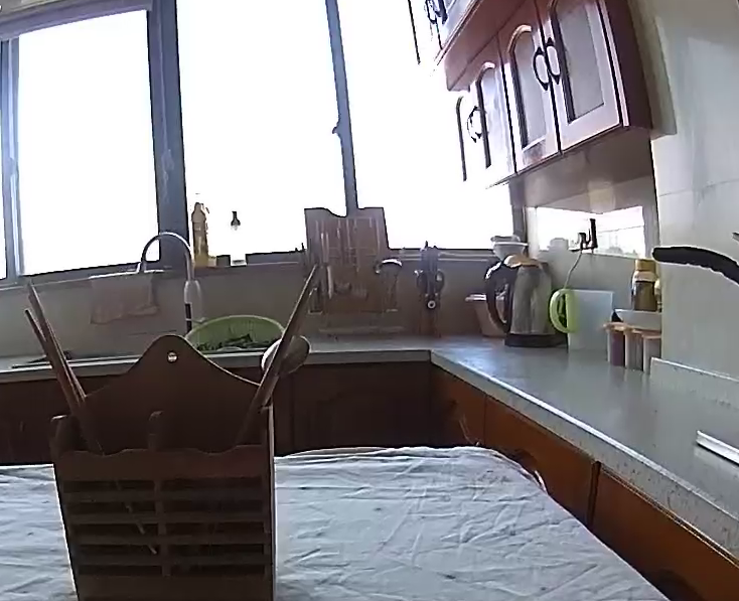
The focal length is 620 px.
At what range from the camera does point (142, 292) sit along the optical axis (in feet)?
6.759

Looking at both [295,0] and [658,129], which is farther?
[295,0]

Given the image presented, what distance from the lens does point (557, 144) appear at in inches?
54.40

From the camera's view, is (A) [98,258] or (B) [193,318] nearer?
(B) [193,318]

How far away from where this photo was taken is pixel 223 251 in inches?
84.28

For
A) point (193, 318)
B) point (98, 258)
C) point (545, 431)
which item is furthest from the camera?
point (98, 258)

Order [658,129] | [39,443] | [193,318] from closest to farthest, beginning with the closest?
[658,129]
[39,443]
[193,318]

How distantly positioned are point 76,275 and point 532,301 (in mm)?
1630

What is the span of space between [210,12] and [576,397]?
215.1cm

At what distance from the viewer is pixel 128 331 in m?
2.049

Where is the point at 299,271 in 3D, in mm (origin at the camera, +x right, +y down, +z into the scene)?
(-236, -100, 2127)

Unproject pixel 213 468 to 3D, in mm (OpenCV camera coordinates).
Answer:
(-98, 107, 376)

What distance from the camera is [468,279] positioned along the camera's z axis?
2.125 m

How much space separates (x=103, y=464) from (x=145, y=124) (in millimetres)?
2201

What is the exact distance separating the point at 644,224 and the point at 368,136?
46.69 inches

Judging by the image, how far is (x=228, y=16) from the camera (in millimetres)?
2329

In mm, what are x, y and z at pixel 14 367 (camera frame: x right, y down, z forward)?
(-1000, 161, 1553)

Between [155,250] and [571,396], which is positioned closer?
[571,396]

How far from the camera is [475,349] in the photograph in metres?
1.591

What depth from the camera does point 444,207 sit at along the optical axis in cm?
238.7

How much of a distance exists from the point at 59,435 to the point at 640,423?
2.147 ft

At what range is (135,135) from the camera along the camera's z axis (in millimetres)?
2286

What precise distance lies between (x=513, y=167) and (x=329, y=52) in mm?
1066
